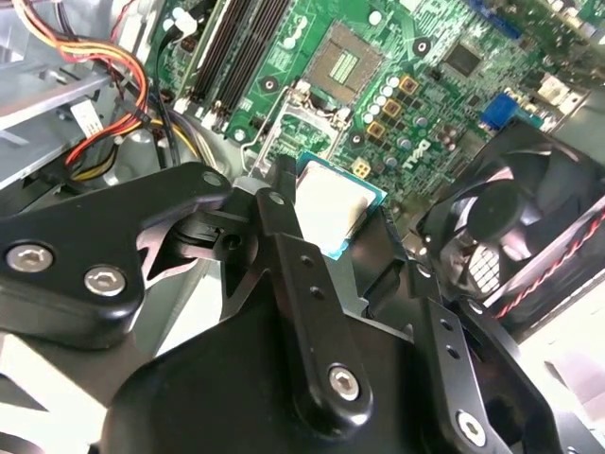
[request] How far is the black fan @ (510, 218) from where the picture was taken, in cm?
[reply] It's about 18.9 centimeters away.
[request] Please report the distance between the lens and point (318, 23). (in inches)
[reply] The camera is 9.6 inches from point (318, 23).
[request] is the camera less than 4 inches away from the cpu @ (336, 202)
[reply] No.
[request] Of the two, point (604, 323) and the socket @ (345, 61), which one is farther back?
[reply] The farther one is the socket @ (345, 61).
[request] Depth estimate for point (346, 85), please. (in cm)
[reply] The depth is 26.1 centimeters.
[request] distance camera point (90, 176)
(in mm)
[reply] Roughly 299 millimeters.
